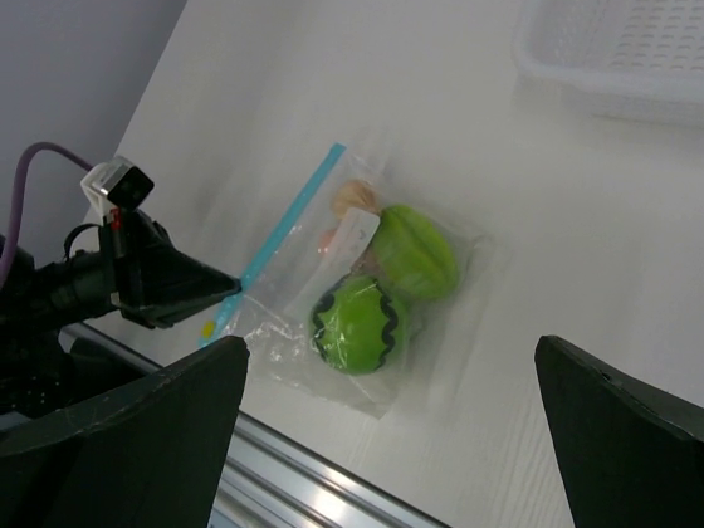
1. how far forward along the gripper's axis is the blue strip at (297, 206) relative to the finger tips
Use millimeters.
265 mm in the pointing direction.
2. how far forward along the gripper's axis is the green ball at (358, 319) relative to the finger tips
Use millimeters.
138 mm in the pointing direction.
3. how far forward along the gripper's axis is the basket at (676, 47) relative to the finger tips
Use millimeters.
328 mm in the pointing direction.
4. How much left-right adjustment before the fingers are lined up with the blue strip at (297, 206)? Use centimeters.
Maybe 9.3 cm to the left.
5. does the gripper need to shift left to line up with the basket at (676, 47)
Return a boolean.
False
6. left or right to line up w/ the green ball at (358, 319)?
Left, no doubt.
